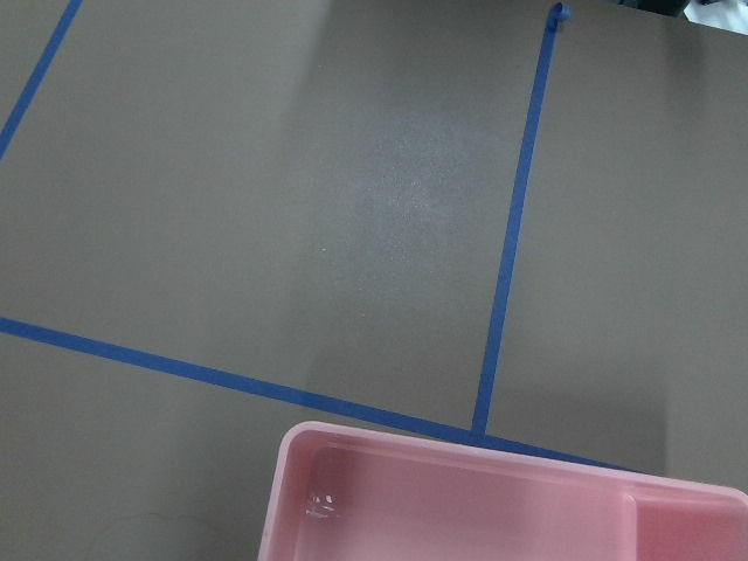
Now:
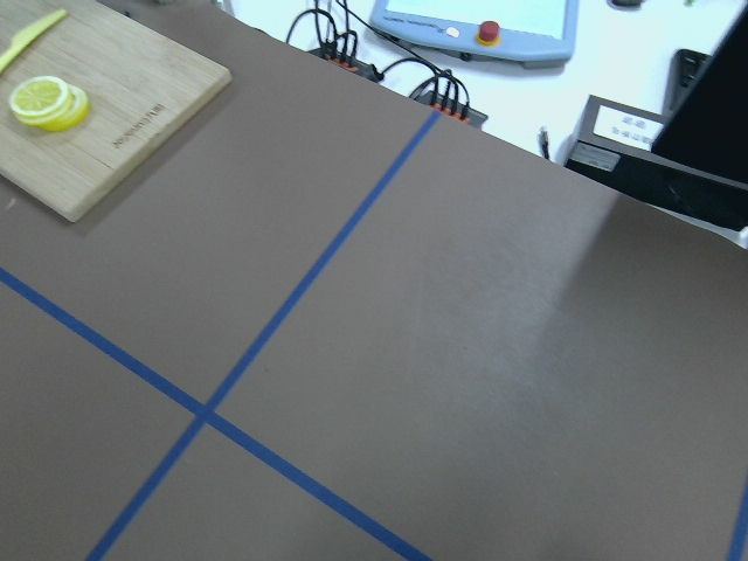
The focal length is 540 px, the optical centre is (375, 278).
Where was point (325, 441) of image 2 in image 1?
[71, 290]
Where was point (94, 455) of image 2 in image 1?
out of view
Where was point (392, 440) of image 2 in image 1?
[145, 268]
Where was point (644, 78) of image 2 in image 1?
out of view
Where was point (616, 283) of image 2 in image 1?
[360, 44]
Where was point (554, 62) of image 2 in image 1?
out of view
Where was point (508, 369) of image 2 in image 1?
[259, 163]
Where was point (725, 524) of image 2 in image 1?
[493, 248]
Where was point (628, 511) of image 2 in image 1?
[400, 264]
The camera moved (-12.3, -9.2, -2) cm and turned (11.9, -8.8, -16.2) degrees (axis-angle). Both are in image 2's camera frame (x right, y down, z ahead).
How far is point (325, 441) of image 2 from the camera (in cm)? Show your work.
Match in image 1: (71, 290)
Lens distortion: small
Corrected for the turn = (71, 290) rotated by (-11.9, 8.8, 16.2) degrees = (162, 328)
Shift in x = 162 − 325 = -163 px
Pixels from centre = 162 − 375 = -213 px
Depth = (focal length × move right − pixels from centre × move ahead) / shift = (540 × (-12.3) − (-213) × (-2)) / (-163) = (-6642 − 426) / (-163) = -7068 / (-163) = 43.4 cm
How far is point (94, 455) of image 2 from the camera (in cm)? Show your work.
Match in image 1: out of view, so can't triangulate
Depth by eye ≈ 42.6 cm
